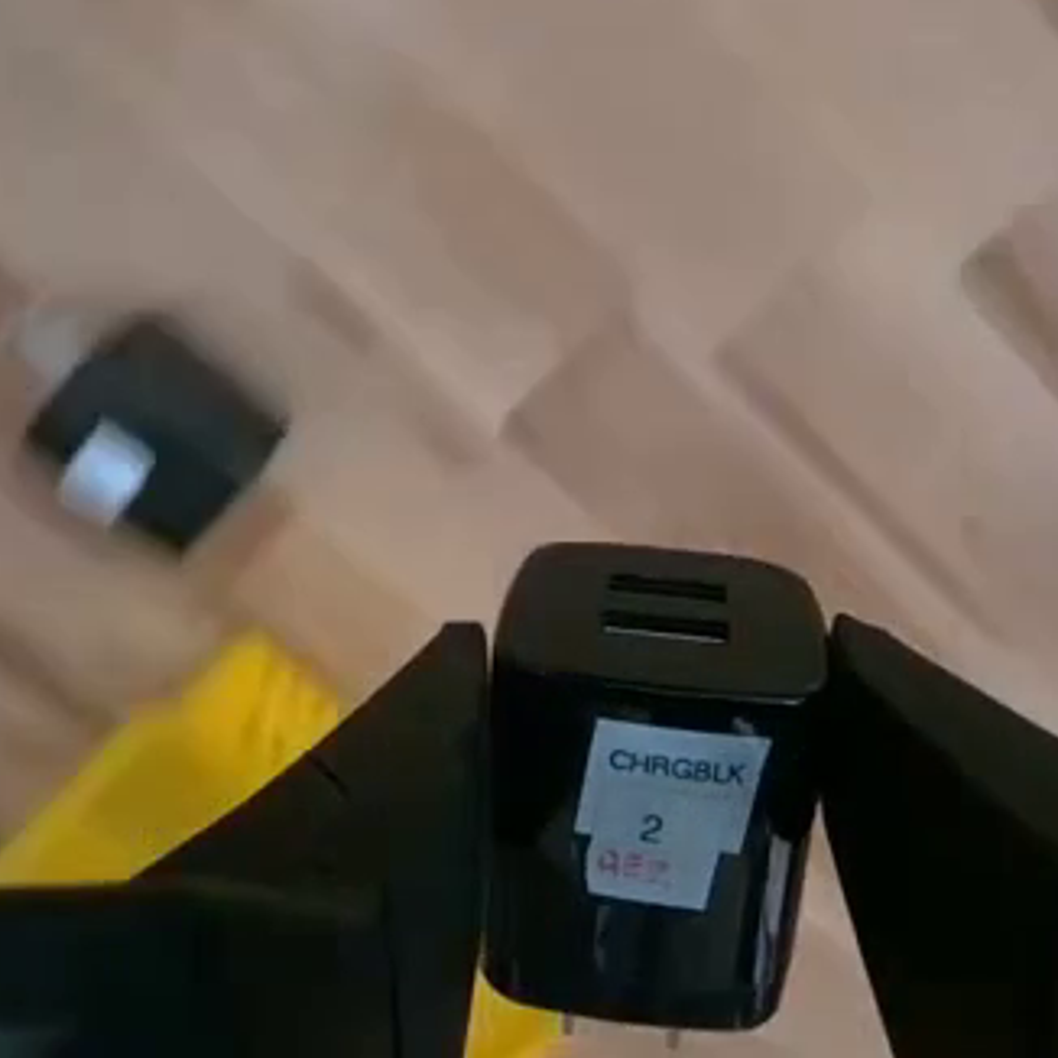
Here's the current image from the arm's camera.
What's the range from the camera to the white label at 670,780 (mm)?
87 mm.

